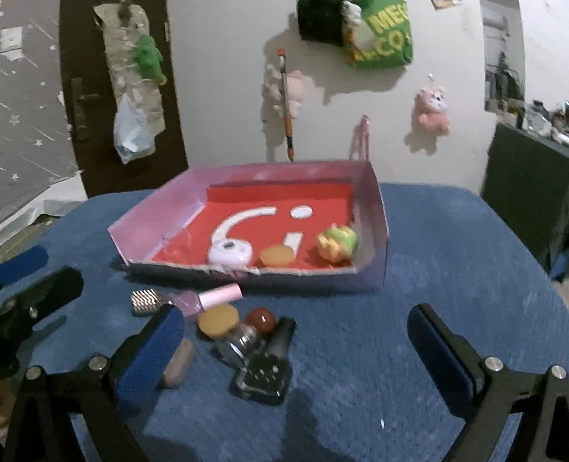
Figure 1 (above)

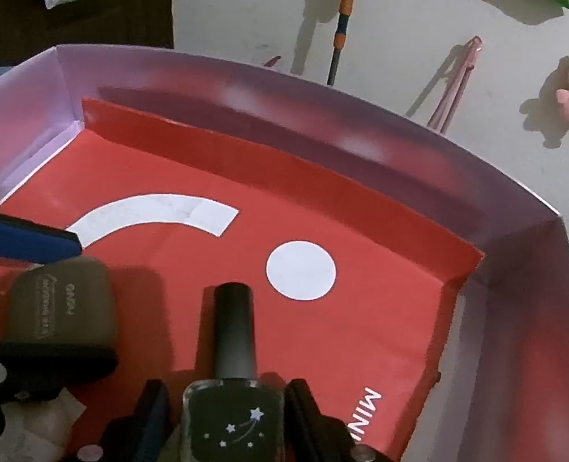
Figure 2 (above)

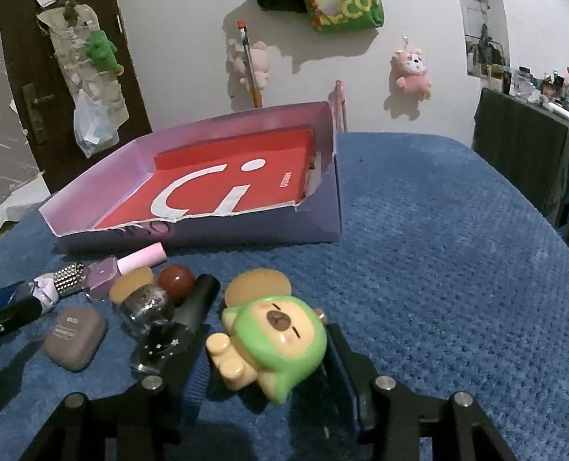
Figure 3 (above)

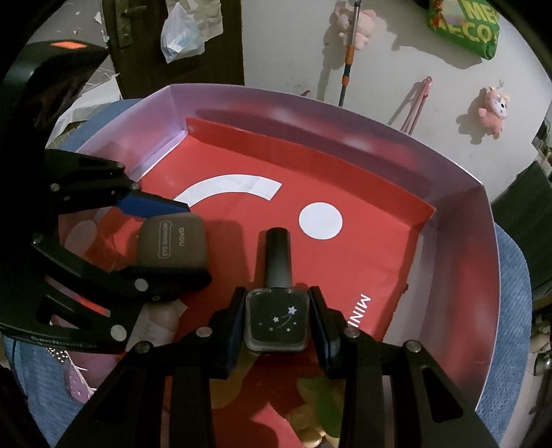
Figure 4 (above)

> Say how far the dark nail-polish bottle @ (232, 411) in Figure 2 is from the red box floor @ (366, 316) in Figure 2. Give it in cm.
Approximately 7.6 centimetres
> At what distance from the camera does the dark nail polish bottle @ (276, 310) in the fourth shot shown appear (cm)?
Approximately 10.3 centimetres
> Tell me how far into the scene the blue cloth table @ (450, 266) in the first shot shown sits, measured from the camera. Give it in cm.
Approximately 26.7 centimetres
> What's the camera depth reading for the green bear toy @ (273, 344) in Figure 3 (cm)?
Approximately 9.1 centimetres
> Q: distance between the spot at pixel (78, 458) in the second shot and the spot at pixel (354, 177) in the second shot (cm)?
Approximately 16.0 centimetres
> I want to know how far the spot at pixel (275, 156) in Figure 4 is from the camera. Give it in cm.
Approximately 17.4 centimetres
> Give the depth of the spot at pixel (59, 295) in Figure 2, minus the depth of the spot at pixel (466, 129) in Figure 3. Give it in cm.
-105.6 centimetres
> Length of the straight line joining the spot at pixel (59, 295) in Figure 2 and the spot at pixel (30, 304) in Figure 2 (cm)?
Approximately 1.4 centimetres
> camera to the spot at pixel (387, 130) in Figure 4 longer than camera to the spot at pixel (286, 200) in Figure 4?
No
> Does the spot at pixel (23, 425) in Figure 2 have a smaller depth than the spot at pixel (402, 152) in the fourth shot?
Yes
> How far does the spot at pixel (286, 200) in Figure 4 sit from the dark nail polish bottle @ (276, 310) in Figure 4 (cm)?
Approximately 9.1 centimetres
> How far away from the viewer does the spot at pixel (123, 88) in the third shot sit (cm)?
Approximately 114.3 centimetres
